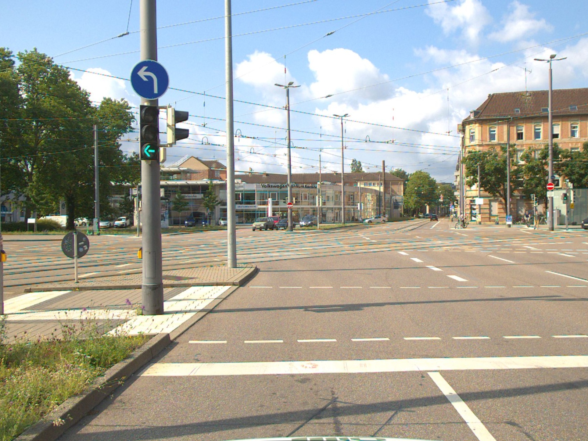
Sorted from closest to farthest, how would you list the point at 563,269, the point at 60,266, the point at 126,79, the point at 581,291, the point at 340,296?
1. the point at 126,79
2. the point at 340,296
3. the point at 581,291
4. the point at 563,269
5. the point at 60,266

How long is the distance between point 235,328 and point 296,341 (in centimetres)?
136

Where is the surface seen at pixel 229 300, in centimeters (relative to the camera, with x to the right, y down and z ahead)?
(-120, 143, 1122)

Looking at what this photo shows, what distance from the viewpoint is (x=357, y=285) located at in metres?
13.9

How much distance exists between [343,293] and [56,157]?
74802 millimetres

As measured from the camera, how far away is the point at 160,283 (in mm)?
13259

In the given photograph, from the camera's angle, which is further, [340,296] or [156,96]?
[340,296]

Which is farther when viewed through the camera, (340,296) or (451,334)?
(340,296)

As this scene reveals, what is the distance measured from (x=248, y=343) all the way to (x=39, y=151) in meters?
66.1

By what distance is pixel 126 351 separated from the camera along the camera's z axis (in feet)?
19.9

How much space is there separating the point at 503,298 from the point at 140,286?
770 cm

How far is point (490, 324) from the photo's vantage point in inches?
347

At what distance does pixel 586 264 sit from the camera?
20.2 m

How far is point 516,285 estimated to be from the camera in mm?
14133

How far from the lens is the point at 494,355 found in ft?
22.4

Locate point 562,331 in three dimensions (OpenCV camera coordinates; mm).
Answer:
(3741, 1476, 8196)

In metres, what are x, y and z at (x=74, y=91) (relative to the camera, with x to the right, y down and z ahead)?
(-27.22, -15.24, 74.08)

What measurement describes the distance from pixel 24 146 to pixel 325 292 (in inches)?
2362

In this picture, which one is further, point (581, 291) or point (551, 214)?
point (551, 214)

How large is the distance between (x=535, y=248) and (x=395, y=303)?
61.6 ft

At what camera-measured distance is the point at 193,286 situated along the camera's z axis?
1322cm

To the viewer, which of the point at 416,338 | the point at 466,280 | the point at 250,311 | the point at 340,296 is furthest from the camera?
the point at 466,280

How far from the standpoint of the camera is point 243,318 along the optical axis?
9.29 m
